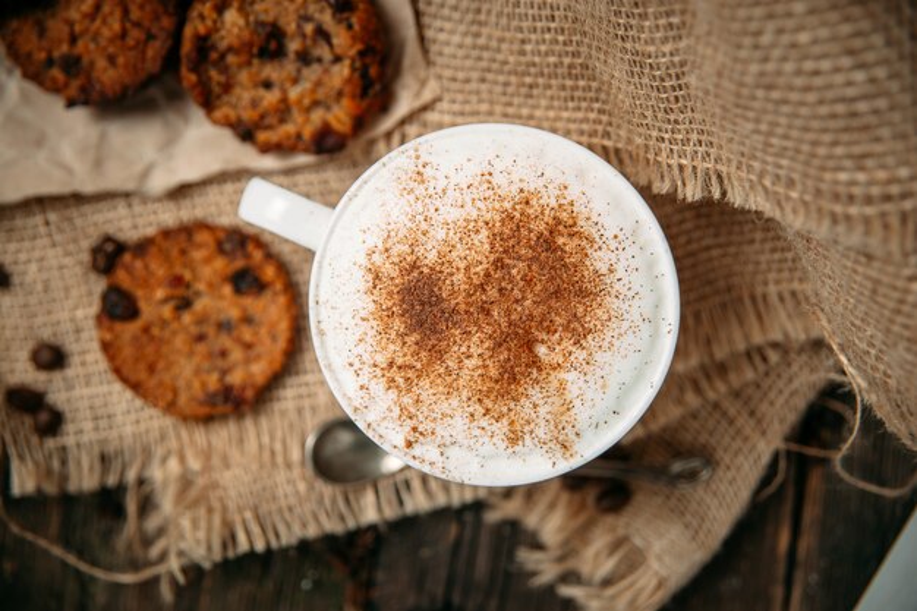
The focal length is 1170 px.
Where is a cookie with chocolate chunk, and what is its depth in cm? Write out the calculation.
Position in the image: (197, 320)
Opposite edges: (98, 331), (295, 308)
Apparent size = sqrt((295 - 98)^2 + (331 - 308)^2) = 198 px
True size ≈ 6.4 cm
Distance from the camera = focal length * true size / apparent size = 1170 * 6.4 / 198 = 37.8 cm
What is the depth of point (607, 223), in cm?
29.8
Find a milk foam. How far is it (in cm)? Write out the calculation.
Position in the image: (588, 389)
Opposite edges: (327, 239), (670, 356)
Apparent size = sqrt((670 - 327)^2 + (356 - 239)^2) = 362 px
True size ≈ 9.3 cm
Distance from the camera = focal length * true size / apparent size = 1170 * 9.3 / 362 = 30.1 cm
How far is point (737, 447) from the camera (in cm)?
39.4
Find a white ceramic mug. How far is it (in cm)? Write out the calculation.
Position in the image: (454, 158)
Opposite edges: (243, 194), (674, 347)
Apparent size = sqrt((674 - 243)^2 + (347 - 194)^2) = 457 px
True size ≈ 11.7 cm
Distance from the camera = focal length * true size / apparent size = 1170 * 11.7 / 457 = 30.0 cm
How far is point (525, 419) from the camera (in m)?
0.302
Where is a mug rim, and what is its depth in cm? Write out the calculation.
Position in the image: (665, 282)
Opposite edges: (323, 238), (671, 361)
Apparent size = sqrt((671 - 323)^2 + (361 - 238)^2) = 369 px
True size ≈ 9.4 cm
Distance from the camera = focal length * true size / apparent size = 1170 * 9.4 / 369 = 29.8 cm
